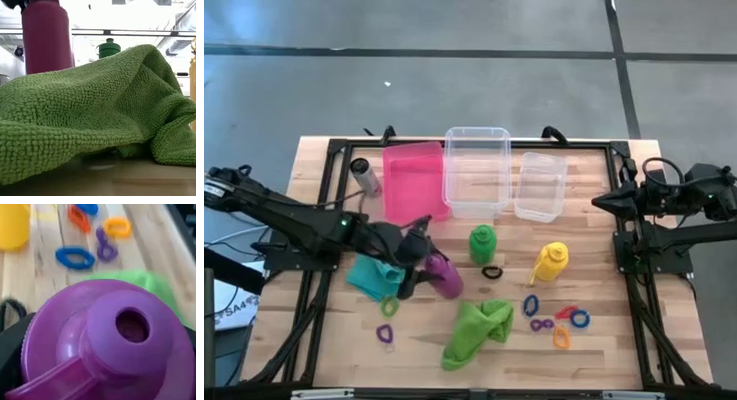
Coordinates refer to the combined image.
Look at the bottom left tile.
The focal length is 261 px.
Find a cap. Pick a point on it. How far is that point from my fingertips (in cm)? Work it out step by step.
Where the fingertips would meet: pixel (95, 329), depth ≈ 11.0 cm
Cap: pixel (106, 348), depth ≈ 5.8 cm
Forward = object depth − fingertip depth = 5.8 − 11.0 = -5.2 cm
Right of the fingertips ≈ -0.2 cm
Down from the fingertips ≈ -0.5 cm
Total distance = √(forward² + right² + down²) = √((-5.2)² + (-0.2)² + (-0.5)²) = 5.2 cm
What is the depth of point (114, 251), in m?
0.418
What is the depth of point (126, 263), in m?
0.416
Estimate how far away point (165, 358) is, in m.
0.061
